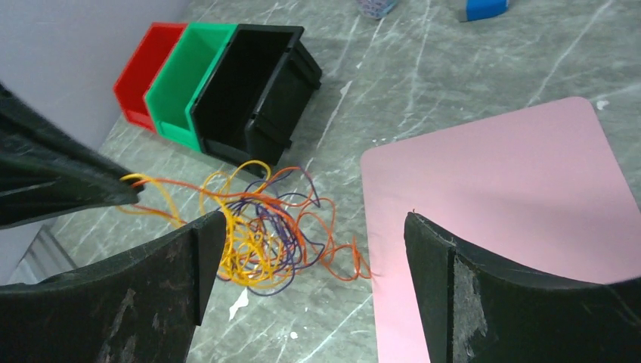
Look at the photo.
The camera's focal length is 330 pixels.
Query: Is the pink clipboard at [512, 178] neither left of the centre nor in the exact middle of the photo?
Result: yes
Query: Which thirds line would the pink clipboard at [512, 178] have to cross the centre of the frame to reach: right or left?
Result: left
